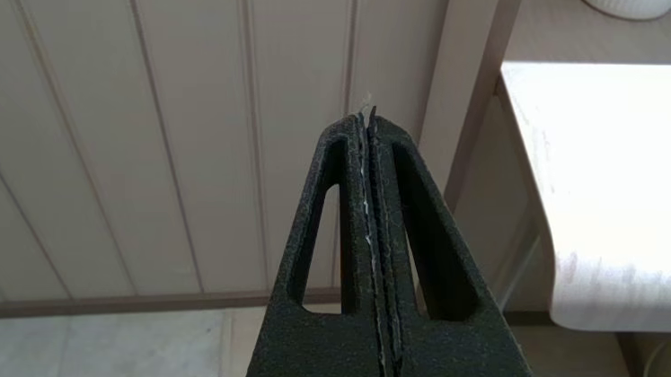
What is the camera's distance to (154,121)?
0.77m

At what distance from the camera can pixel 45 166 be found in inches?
31.99

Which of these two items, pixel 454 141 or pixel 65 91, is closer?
pixel 454 141

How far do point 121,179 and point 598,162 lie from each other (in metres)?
0.65

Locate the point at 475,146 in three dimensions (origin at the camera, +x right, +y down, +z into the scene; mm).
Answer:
(142, -44, 605)

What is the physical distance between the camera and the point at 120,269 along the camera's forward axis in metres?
1.02

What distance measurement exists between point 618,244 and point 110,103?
60.2cm

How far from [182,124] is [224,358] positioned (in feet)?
1.60

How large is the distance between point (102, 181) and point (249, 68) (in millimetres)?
304

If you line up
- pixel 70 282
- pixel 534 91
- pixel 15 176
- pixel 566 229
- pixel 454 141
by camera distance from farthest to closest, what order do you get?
1. pixel 70 282
2. pixel 15 176
3. pixel 454 141
4. pixel 534 91
5. pixel 566 229

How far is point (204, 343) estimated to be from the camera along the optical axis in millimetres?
1084

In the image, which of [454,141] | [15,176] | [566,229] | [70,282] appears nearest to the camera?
[566,229]

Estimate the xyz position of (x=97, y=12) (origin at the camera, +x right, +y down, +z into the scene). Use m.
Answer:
(-0.267, -0.198, 0.636)

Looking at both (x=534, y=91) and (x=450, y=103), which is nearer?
(x=534, y=91)

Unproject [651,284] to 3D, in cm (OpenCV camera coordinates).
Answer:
(20.4, 6.2, 39.3)

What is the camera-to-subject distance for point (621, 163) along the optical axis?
43.2cm

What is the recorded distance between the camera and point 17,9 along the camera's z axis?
24.59 inches

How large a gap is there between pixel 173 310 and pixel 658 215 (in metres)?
0.91

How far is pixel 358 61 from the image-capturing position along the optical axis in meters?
0.71

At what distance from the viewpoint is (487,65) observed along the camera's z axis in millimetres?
489

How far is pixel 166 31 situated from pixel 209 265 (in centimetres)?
48.7

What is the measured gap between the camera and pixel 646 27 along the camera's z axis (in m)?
0.54

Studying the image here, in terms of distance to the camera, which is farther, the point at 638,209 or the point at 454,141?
the point at 454,141
